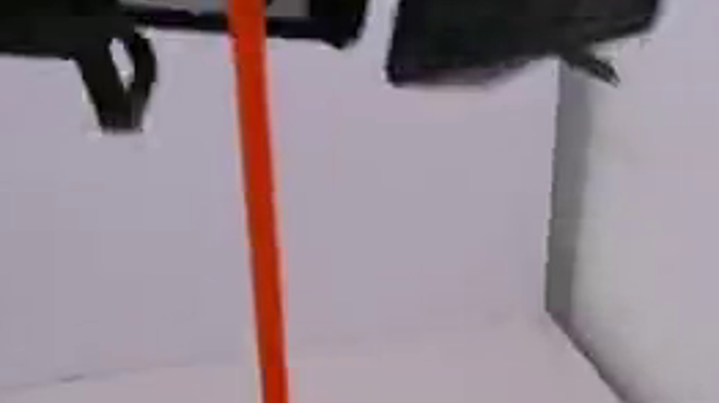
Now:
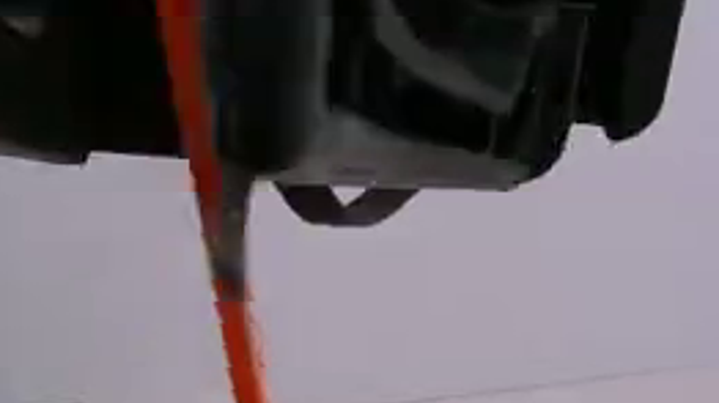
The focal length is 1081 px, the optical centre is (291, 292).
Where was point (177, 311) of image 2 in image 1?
out of view
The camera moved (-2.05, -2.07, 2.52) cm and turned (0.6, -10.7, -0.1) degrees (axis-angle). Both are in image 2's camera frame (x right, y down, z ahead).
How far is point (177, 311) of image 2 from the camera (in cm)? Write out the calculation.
Same point in image 1: out of view, so can't triangulate
Depth by eye ≈ 86.3 cm
